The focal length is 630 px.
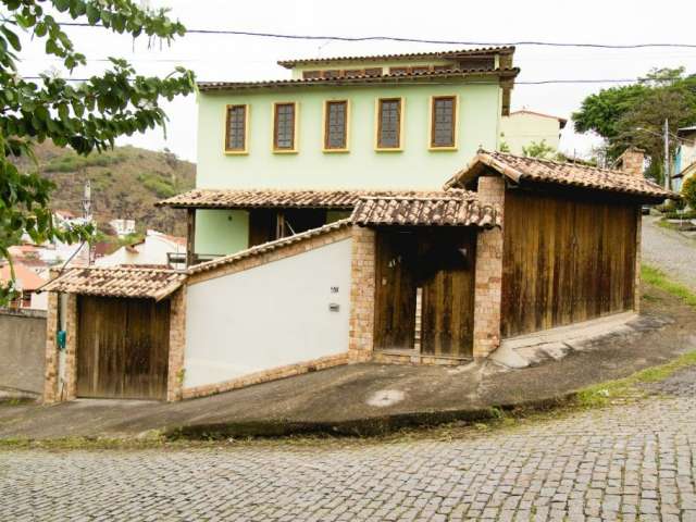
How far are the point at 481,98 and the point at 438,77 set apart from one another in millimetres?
1211

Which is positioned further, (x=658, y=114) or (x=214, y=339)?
(x=658, y=114)

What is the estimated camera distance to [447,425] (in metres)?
7.99

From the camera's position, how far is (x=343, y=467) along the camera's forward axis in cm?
664

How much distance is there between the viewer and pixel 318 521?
16.8 feet

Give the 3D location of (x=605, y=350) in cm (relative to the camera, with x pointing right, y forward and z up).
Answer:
(426, 1048, -149)

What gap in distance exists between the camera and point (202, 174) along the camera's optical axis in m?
18.6

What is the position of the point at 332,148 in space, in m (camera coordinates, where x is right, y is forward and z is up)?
(-0.43, 17.36, 3.09)

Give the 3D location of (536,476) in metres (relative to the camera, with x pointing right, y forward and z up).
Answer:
(1.65, 5.53, -1.89)

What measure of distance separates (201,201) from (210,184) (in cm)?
165

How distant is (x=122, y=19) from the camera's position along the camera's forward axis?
4.27 metres

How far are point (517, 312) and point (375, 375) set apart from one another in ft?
8.73

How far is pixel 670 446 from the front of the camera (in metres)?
5.91

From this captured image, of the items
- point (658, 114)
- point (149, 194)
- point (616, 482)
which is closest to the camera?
point (616, 482)

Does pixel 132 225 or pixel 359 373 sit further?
pixel 132 225

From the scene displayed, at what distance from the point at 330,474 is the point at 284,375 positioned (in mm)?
5424

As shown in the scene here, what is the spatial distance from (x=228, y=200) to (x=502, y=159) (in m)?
8.79

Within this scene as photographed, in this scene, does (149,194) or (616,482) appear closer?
(616,482)

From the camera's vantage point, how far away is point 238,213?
717 inches

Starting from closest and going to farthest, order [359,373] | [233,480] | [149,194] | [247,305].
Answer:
[233,480], [359,373], [247,305], [149,194]

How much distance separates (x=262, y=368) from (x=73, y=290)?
441cm

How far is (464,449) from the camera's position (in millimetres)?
6812

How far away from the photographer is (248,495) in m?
5.91
